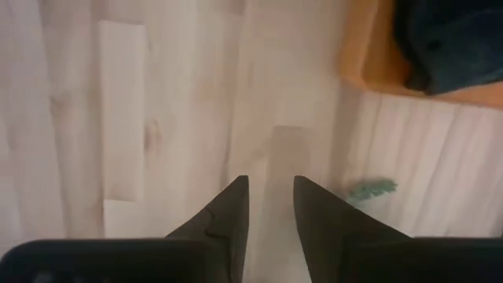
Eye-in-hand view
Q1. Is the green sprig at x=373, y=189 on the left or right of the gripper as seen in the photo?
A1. right

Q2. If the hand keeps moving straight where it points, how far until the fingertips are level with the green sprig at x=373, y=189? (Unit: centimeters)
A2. approximately 17.7 centimetres

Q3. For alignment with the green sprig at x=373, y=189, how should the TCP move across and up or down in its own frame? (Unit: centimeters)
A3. 14.2 centimetres to the right / 10.8 centimetres down

